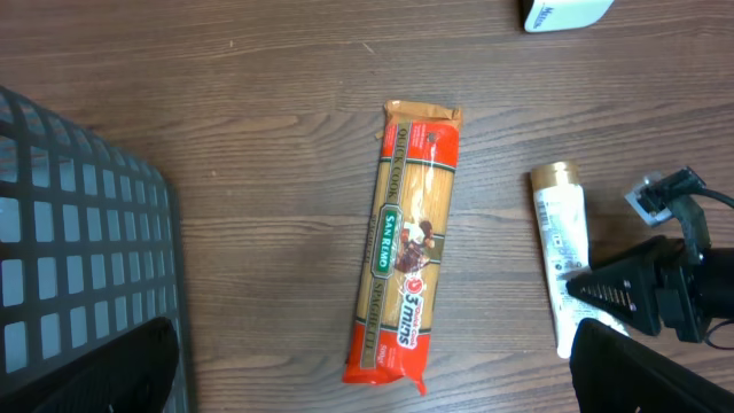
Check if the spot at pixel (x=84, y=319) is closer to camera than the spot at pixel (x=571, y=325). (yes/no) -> Yes.
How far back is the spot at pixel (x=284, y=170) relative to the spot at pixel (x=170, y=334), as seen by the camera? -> The extra depth of the spot at pixel (x=284, y=170) over the spot at pixel (x=170, y=334) is 36.0 centimeters.
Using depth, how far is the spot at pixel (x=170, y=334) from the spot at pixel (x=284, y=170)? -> The Euclidean distance from the spot at pixel (x=170, y=334) to the spot at pixel (x=284, y=170) measures 37.2 centimeters.
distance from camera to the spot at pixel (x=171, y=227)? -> The camera's distance to the spot at pixel (x=171, y=227) comes out to 42.3 centimeters.
